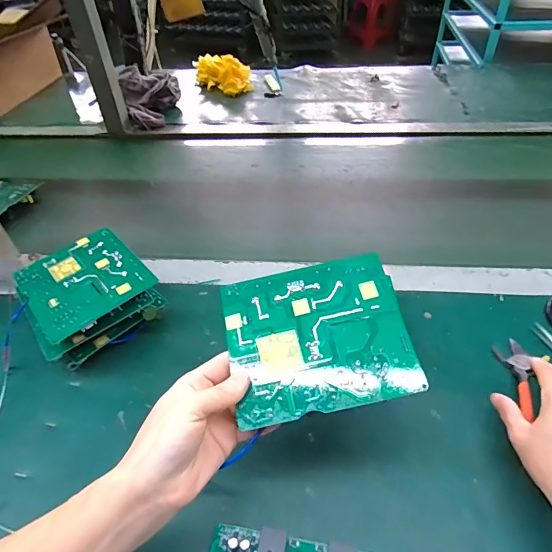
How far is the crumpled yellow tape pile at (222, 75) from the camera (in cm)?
105.1
